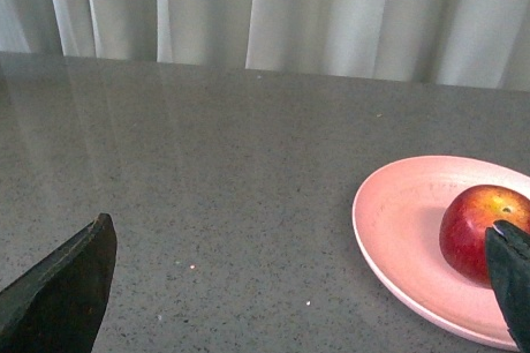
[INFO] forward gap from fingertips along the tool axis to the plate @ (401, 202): 29.8 centimetres
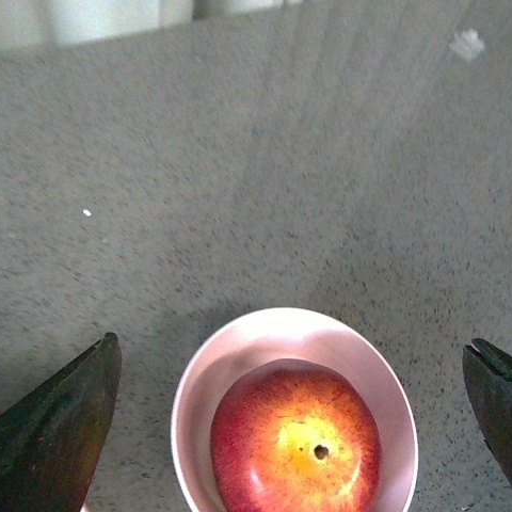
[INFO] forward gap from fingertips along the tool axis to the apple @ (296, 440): 3.4 centimetres
